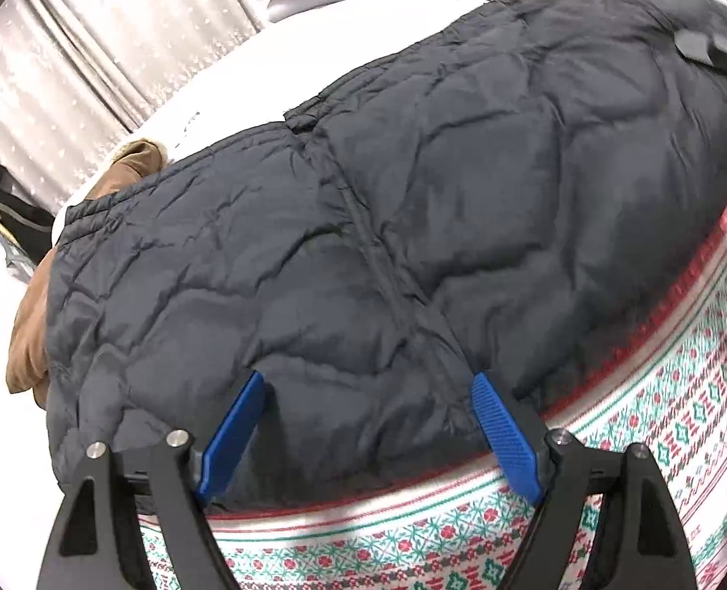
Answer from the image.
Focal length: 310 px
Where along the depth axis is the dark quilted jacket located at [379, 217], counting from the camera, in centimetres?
13.3cm
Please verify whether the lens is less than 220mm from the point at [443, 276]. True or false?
true
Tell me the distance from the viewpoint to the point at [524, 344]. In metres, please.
0.092m
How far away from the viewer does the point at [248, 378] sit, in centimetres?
9.8cm
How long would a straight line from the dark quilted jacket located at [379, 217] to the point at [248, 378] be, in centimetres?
8.4cm
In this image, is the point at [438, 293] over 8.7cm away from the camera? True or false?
true
